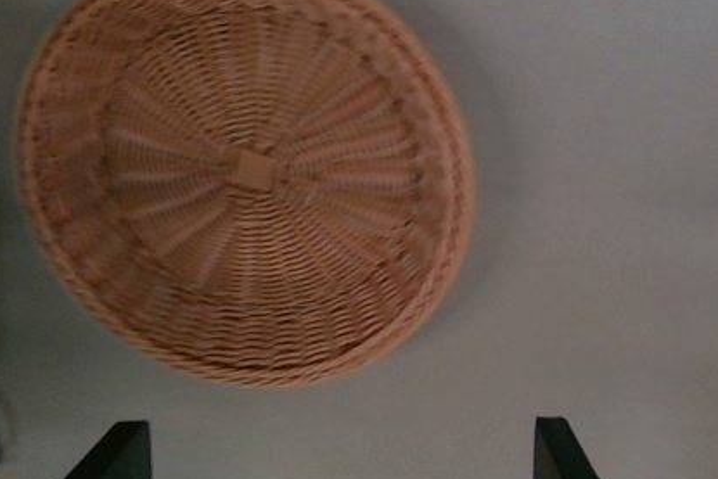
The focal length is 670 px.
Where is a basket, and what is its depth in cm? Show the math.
Location: (246, 166)
Endpoints: (19, 166), (471, 166)
Size in the image = 471 - 19 = 452 px
Real size ≈ 28.6 cm
Distance = focal length * real size / size in the image = 670 * 28.6 / 452 = 42.4 cm
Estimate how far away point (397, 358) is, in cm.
51.8
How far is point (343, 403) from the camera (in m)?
0.53
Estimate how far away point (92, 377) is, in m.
0.53
